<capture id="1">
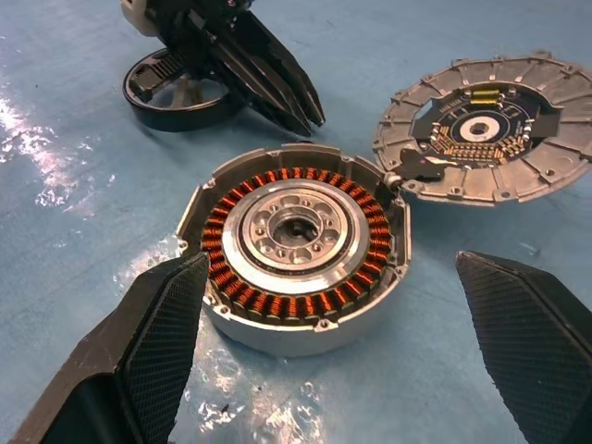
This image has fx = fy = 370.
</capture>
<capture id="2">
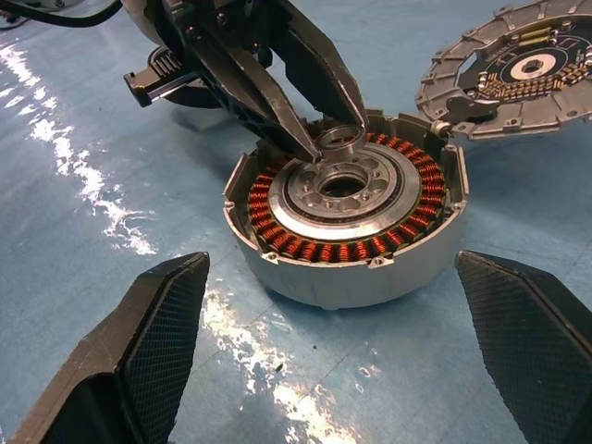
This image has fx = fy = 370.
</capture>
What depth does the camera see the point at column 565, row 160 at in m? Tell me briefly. 0.170 meters, roughly.
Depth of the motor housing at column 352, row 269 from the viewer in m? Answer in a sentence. The motor housing at column 352, row 269 sits about 0.114 meters away.
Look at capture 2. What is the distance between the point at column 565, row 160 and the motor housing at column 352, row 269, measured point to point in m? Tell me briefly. Looks like 0.131 meters.
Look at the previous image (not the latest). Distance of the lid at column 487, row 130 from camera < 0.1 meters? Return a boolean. False
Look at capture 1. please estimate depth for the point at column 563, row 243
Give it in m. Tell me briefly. About 0.174 meters.
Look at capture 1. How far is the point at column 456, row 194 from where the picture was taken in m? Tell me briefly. Looks like 0.146 meters.
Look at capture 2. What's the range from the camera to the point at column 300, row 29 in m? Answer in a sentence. The point at column 300, row 29 sits about 0.161 meters away.
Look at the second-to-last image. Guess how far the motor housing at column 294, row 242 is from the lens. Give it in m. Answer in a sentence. The camera is 0.161 meters from the motor housing at column 294, row 242.
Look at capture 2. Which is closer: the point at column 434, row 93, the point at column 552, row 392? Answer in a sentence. The point at column 552, row 392 is in front.
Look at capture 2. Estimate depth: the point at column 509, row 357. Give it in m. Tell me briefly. Depth: 0.077 meters.
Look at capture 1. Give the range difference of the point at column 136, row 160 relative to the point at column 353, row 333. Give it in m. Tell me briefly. Just about 0.096 meters.
